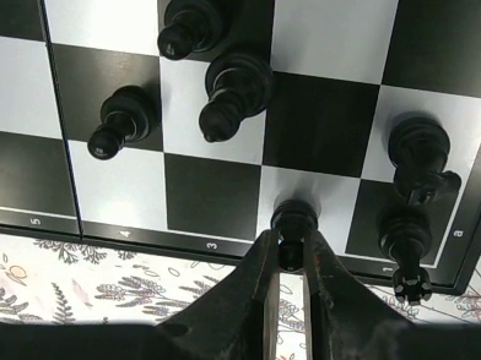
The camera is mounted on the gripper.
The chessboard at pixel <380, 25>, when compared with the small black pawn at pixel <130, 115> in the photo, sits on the right.
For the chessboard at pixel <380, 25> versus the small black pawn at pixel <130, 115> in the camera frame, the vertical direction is up.
